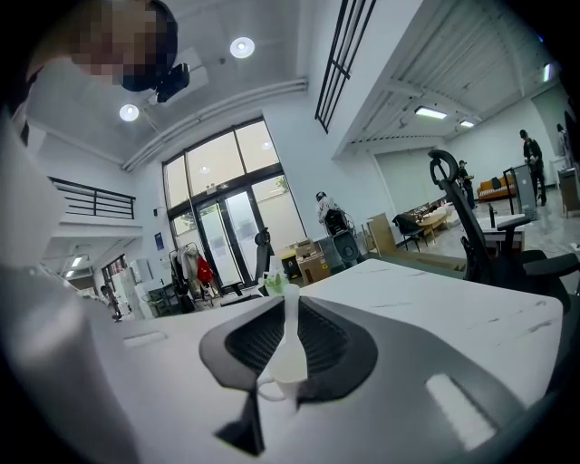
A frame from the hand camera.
Prompt: Estimate depth: point x=321, y=193. Tell me briefly.
Response: 228 centimetres.

Prompt: Camera distance of point x=206, y=162? Answer in a sentence.
Response: Its depth is about 327 centimetres.

Prompt: From point x=304, y=232, how far is point x=206, y=162? Tell me briefly.
Response: Close to 336 centimetres.

Prompt: Please tell me whether point x=304, y=232 or point x=352, y=247 is farther from the camera. Answer in a sentence.
Response: I think point x=304, y=232.

Prompt: Measure point x=229, y=265 to point x=352, y=247, straight line. Tell me briefly.
Response: Around 287 centimetres, point to point.

Prompt: For the log: distance between point x=336, y=172 and point x=347, y=193? Answer in a sentence.
Response: It's about 56 centimetres.

Prompt: How far from the camera would you say point x=347, y=193 is? Answer in a sentence.
Response: It's 299 centimetres away.

